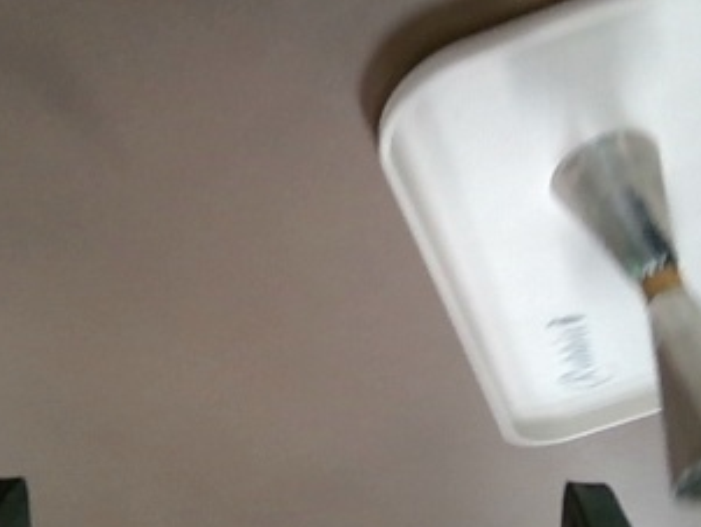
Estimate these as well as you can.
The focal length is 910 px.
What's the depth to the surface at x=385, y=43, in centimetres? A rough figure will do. about 26 cm
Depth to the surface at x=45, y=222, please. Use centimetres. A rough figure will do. about 30 cm
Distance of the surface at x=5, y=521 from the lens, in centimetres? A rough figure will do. about 14 cm
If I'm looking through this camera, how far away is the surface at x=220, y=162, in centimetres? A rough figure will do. about 29 cm
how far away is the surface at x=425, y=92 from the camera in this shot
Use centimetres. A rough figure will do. about 27 cm
